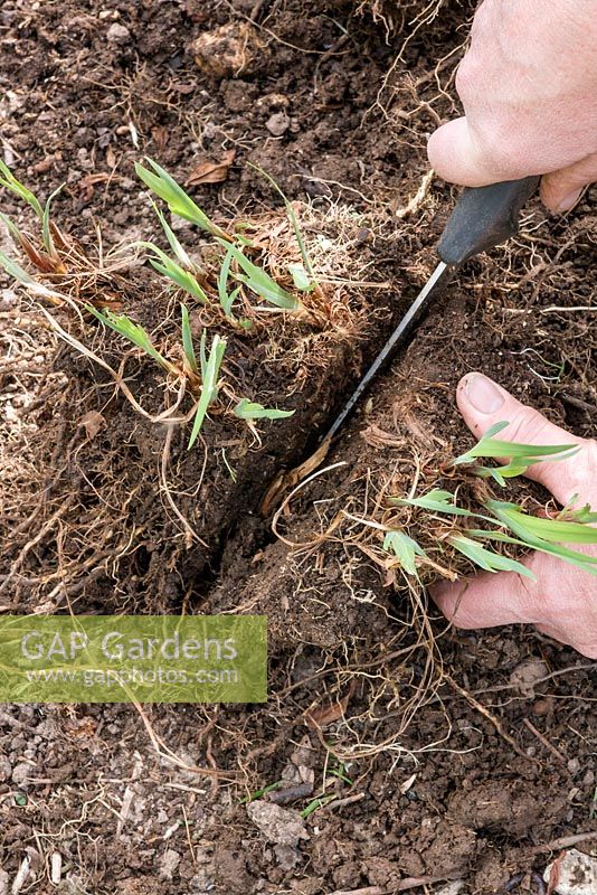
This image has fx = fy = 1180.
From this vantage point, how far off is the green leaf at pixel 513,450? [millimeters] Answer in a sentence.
The depth of the green leaf at pixel 513,450 is 624 mm.
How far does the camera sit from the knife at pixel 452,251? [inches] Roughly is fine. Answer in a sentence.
The z-distance from the camera to the knife at pixel 452,251 is 26 in.
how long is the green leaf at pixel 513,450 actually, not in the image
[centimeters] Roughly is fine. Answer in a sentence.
Physically, the green leaf at pixel 513,450 is about 6 cm in length.
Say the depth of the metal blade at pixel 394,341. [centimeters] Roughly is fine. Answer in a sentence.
The range from the camera to the metal blade at pixel 394,341 is 73 cm.
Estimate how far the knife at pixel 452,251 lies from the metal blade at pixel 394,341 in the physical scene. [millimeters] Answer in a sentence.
A straight line from the metal blade at pixel 394,341 to the knife at pixel 452,251 would be 91 mm long.
